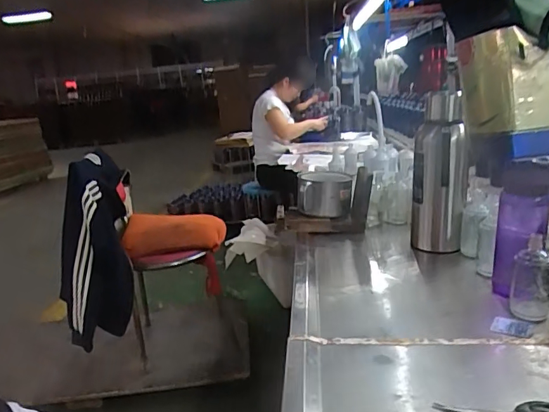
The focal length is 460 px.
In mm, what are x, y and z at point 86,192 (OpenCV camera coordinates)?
(-575, -42, 1422)

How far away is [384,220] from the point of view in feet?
3.83

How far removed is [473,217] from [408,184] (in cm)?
27.3

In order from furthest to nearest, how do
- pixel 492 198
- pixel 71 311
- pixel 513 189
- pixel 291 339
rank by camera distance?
1. pixel 71 311
2. pixel 492 198
3. pixel 513 189
4. pixel 291 339

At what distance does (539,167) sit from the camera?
735mm

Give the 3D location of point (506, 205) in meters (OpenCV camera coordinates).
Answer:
(0.374, -0.002, 0.749)

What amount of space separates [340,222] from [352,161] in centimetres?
71.2

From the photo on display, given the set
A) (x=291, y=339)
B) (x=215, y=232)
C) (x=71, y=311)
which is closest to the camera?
(x=291, y=339)

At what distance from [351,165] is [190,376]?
3.133 feet

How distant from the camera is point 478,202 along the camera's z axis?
967 mm

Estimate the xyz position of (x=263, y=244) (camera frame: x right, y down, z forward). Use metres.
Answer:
(-0.051, 0.175, 2.124)

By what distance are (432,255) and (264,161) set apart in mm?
1968

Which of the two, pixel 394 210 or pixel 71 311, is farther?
pixel 71 311

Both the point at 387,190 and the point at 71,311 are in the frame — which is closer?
the point at 387,190

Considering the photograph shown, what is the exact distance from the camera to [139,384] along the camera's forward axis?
161.3 cm

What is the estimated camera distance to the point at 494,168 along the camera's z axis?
0.78 meters

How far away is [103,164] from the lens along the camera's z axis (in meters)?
1.68

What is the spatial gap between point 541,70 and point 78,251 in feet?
4.41

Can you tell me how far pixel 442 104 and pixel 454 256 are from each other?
31.3 cm

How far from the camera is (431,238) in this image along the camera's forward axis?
0.96 m

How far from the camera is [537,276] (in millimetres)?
724

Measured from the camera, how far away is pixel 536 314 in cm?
70.3

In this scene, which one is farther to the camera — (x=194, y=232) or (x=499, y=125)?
(x=194, y=232)
